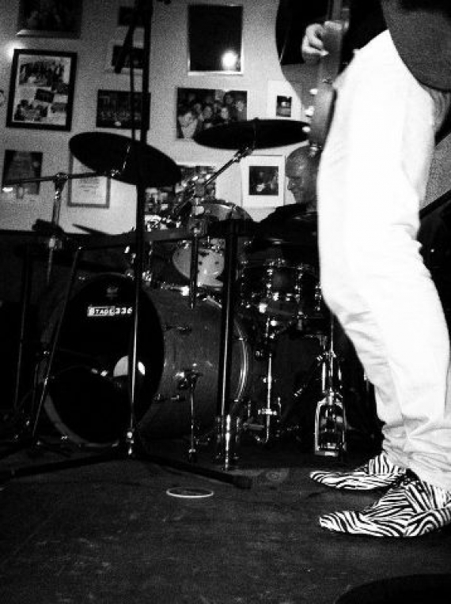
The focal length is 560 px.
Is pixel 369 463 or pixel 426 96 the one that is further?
pixel 369 463

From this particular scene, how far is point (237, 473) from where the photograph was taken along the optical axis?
6.06ft

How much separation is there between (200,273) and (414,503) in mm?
1992

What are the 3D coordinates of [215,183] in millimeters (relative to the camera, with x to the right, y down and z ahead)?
(-72, -866, 4105)

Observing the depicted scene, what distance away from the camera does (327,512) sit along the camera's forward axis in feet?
4.19

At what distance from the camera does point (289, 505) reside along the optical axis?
134 centimetres

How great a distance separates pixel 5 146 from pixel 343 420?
3209mm

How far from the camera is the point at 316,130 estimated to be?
1164 mm

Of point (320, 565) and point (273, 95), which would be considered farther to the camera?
point (273, 95)

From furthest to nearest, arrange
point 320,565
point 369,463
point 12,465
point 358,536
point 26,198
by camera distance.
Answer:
1. point 26,198
2. point 12,465
3. point 369,463
4. point 358,536
5. point 320,565

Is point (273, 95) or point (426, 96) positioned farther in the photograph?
point (273, 95)

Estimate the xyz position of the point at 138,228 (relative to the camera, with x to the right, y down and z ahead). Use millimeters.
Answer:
(-276, -233, 1768)

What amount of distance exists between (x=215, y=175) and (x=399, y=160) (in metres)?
1.99

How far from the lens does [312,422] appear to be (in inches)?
106

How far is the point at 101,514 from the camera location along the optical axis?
1176mm

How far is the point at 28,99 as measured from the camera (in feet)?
13.7

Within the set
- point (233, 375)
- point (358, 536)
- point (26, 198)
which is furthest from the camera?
point (26, 198)

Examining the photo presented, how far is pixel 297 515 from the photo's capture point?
1233 millimetres

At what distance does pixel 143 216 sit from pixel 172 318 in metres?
0.66

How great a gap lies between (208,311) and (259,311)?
0.24m

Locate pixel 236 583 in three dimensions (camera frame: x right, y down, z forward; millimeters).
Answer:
(16, 400, 797)

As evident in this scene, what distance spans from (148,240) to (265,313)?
861mm

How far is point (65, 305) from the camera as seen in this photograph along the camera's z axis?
1861mm
